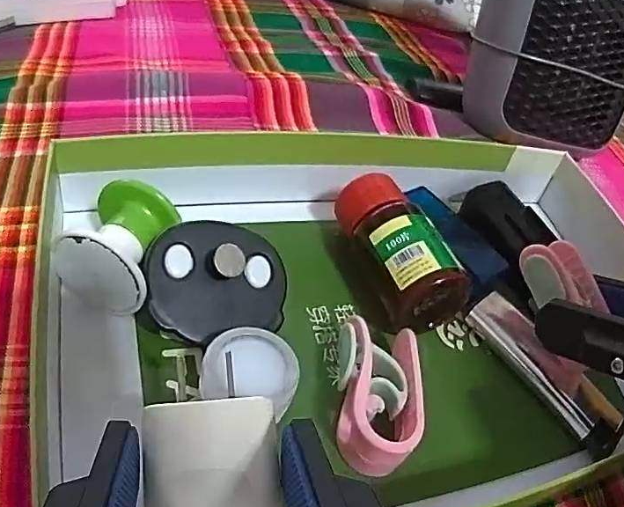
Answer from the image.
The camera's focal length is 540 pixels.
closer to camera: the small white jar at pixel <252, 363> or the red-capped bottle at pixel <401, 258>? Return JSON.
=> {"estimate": "small white jar"}
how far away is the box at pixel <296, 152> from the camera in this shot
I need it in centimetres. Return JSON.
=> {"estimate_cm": 20.8}
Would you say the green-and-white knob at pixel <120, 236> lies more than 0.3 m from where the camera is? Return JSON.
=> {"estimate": false}
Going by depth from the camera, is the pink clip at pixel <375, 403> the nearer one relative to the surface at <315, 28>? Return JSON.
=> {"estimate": true}
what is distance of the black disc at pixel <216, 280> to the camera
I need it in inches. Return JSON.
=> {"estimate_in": 6.4}
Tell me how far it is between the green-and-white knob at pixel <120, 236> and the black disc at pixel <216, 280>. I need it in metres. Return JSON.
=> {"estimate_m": 0.032}
